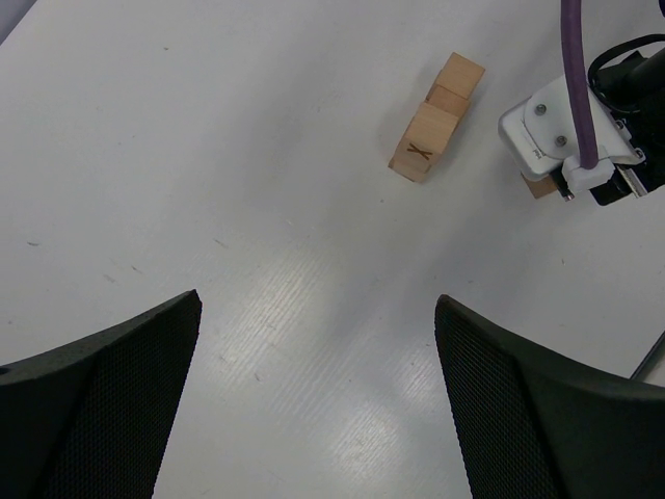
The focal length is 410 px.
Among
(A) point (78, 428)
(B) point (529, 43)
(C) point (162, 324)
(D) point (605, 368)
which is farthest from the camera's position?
(B) point (529, 43)

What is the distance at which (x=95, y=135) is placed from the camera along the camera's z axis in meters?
0.410

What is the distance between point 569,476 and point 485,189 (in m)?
0.353

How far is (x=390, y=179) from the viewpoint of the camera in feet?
1.287

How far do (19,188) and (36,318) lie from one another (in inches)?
5.26

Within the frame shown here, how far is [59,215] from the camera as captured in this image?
1.332 ft

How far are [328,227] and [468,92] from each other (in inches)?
6.58

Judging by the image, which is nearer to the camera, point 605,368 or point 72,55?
point 605,368

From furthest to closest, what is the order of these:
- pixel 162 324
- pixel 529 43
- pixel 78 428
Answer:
1. pixel 529 43
2. pixel 162 324
3. pixel 78 428

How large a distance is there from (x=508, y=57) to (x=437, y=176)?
13.8 cm

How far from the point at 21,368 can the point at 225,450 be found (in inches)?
13.61

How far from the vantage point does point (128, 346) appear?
9.8 centimetres

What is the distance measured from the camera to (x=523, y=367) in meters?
0.081

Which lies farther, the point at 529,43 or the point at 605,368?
the point at 529,43

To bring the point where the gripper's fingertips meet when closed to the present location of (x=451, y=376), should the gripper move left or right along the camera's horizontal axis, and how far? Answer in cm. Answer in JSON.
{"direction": "right", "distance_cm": 4.3}

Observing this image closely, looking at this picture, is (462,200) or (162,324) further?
(462,200)

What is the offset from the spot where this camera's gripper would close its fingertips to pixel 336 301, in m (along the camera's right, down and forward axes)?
(0.011, 0.030, 0.237)

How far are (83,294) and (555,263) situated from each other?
0.457 metres

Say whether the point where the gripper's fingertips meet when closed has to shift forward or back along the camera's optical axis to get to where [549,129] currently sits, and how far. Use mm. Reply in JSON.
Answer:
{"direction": "forward", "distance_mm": 66}

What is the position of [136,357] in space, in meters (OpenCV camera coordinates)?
(-0.049, 0.027, 0.102)

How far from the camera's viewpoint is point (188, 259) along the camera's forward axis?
0.396 meters

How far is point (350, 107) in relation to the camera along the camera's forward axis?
39.9cm

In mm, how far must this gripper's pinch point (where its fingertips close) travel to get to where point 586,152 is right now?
154

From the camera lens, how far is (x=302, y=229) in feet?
1.289

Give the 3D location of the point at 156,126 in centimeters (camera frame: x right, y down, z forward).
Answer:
(-17.6, -12.7, 40.7)

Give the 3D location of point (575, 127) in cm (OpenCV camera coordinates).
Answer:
(11.8, -6.1, 19.5)

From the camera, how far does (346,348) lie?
38.3cm
